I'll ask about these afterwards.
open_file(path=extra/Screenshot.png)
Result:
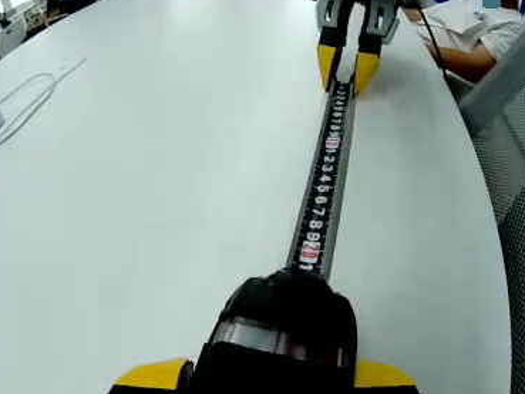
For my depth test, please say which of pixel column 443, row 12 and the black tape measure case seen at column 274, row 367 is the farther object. Pixel column 443, row 12 lies farther out.
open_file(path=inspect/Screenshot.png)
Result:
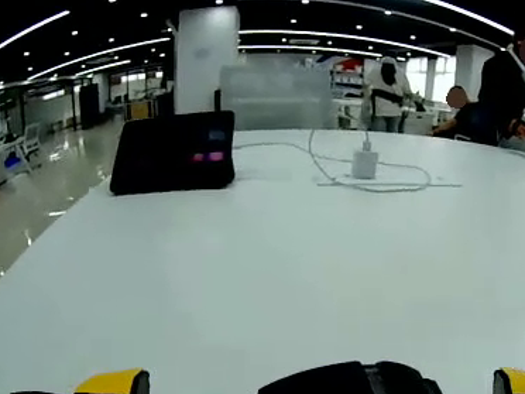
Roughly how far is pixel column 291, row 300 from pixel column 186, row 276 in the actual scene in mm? approx 107 millimeters
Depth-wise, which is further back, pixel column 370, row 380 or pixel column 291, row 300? It's pixel column 291, row 300.
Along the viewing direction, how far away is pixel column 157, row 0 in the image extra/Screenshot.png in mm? 724 millimeters, roughly.
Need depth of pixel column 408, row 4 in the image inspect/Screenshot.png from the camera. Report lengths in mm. Approximately 3865 millimeters.
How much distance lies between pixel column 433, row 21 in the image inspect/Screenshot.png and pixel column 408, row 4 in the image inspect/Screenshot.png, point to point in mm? About 596 millimeters.
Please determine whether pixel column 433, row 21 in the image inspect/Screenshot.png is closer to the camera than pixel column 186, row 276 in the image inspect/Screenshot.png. no
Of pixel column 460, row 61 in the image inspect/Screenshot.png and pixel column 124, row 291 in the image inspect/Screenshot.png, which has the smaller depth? Pixel column 124, row 291 in the image inspect/Screenshot.png is nearer.
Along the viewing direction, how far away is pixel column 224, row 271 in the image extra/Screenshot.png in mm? 179 millimeters from the camera.
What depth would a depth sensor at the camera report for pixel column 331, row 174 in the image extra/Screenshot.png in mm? 226 millimeters from the camera.
